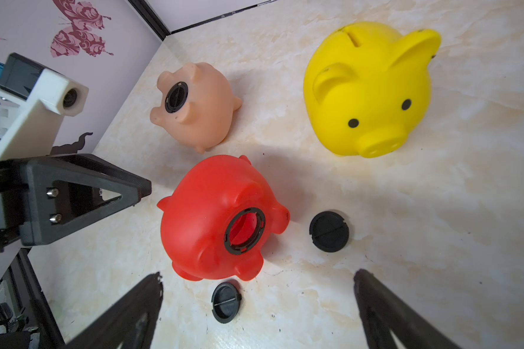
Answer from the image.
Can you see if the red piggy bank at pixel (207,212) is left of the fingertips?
yes
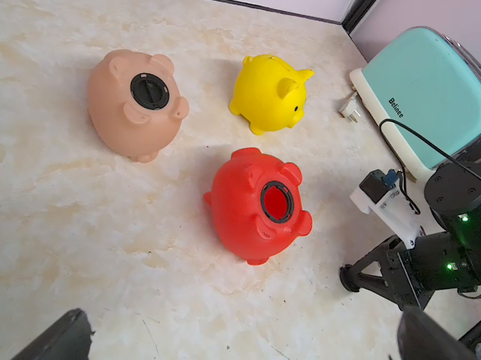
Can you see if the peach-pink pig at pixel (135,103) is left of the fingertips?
yes
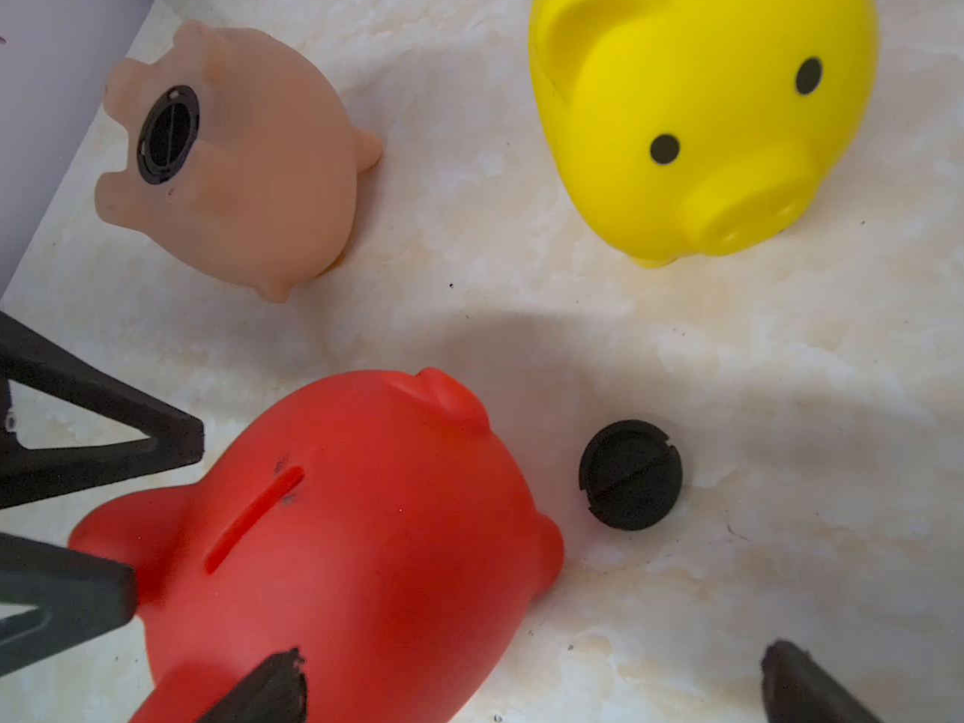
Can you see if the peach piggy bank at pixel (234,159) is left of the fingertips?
yes
